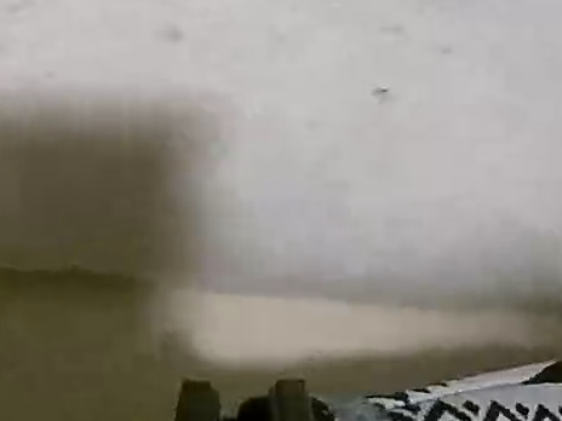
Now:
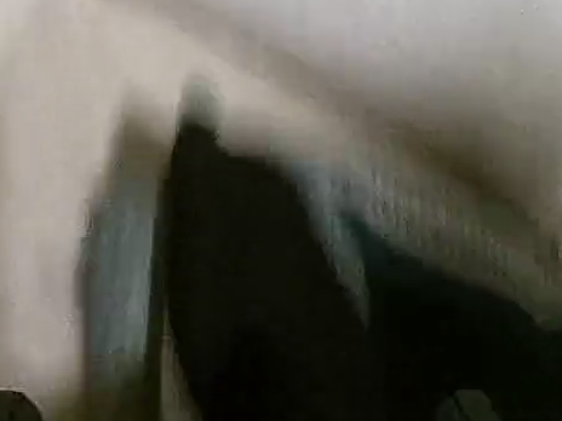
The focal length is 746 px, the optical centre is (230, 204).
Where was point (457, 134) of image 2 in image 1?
[526, 274]
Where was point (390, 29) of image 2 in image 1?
[391, 196]
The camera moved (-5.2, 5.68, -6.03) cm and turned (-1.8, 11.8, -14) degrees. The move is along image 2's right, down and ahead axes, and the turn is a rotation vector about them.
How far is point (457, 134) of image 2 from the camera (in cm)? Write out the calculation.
Same point in image 1: (526, 274)
Lens distortion: too large to triangulate
Estimated depth ≈ 28.2 cm
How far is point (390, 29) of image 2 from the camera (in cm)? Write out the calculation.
Same point in image 1: (391, 196)
Lens distortion: too large to triangulate
Estimated depth ≈ 24.4 cm
